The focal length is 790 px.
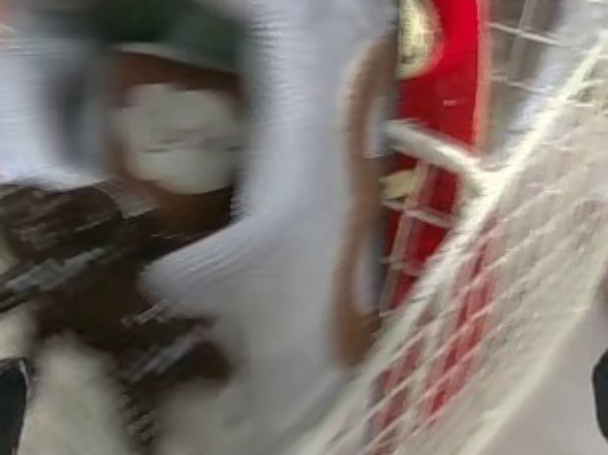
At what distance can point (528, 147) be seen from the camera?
0.149 meters

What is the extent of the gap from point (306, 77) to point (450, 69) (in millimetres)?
63

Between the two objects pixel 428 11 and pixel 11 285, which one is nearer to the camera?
pixel 11 285

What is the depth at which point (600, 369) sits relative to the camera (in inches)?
4.02

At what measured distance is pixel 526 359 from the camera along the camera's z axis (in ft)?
0.943

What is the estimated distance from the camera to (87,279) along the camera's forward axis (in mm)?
96

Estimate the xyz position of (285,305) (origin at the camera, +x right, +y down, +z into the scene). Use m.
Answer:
(-0.003, 0.011, 0.109)

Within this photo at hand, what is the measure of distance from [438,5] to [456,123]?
0.073 ft

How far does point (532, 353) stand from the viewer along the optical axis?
29.7 centimetres

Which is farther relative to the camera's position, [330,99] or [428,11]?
[428,11]

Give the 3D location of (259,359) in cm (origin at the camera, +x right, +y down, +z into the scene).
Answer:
(-0.7, 1.9, 11.3)

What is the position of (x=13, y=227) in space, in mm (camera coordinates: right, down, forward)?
(-36, 0, 95)

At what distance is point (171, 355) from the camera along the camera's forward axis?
0.332 ft

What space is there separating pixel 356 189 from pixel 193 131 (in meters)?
0.025

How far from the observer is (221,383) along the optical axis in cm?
11.3

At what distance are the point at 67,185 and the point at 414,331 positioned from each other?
0.068 metres

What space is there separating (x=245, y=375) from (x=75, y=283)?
0.100ft

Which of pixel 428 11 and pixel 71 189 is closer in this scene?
pixel 71 189

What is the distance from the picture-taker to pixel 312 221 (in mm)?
105

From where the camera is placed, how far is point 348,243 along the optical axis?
0.382 ft

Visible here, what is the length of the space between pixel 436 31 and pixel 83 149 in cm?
7.1
